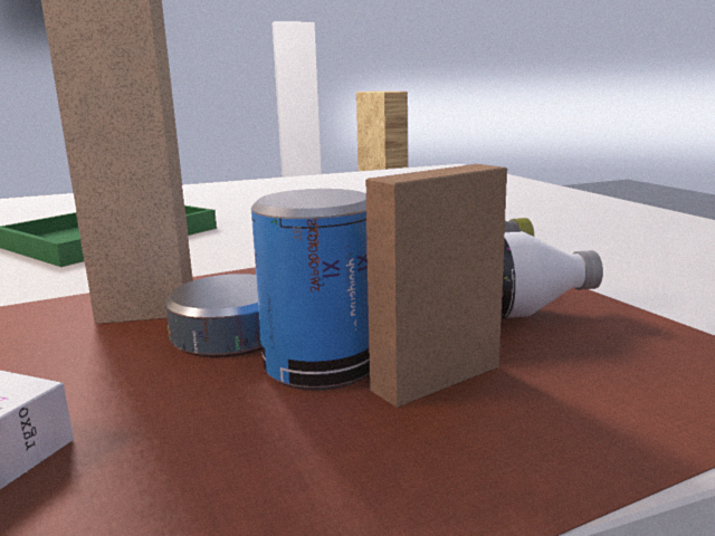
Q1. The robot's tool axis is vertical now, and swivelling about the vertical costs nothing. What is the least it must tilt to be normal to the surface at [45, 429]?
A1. 90 deg.

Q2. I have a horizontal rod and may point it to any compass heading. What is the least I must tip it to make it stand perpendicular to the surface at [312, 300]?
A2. 0 deg.

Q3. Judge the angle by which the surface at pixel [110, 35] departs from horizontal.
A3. 90 deg.

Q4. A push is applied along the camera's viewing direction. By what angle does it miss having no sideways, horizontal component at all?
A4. 73 deg.

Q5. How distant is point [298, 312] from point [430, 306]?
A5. 7.4 centimetres.

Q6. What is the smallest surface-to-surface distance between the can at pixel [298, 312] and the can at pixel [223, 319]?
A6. 0.9 centimetres.

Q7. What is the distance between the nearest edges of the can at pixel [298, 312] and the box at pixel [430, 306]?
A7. 1.0 centimetres.

